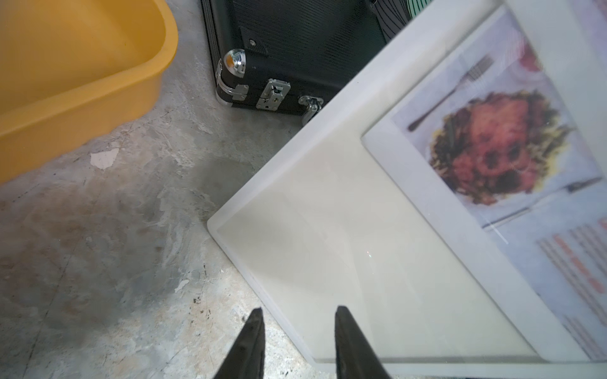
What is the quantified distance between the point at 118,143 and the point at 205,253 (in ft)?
0.37

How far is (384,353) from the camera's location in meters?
0.15

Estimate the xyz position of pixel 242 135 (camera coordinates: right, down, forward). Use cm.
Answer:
(-6.4, -6.1, 24.2)

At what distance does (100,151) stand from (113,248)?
0.07 m

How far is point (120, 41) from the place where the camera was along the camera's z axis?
0.20 metres

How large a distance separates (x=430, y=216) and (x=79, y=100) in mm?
186

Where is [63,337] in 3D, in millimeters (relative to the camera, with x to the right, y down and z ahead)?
(-148, 85, 133)

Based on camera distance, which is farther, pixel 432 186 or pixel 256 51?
pixel 256 51

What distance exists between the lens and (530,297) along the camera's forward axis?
9.2cm

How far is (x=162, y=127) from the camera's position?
20.0 centimetres

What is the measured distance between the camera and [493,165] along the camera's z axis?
0.266ft

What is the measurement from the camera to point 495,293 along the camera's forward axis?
9.7cm

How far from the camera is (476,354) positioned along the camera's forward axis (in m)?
0.12

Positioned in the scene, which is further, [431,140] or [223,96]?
[223,96]

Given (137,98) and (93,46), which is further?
(93,46)

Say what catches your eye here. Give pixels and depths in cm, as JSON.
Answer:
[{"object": "panel", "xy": [492, 147], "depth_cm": 8.0}]

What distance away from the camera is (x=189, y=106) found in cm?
21.9
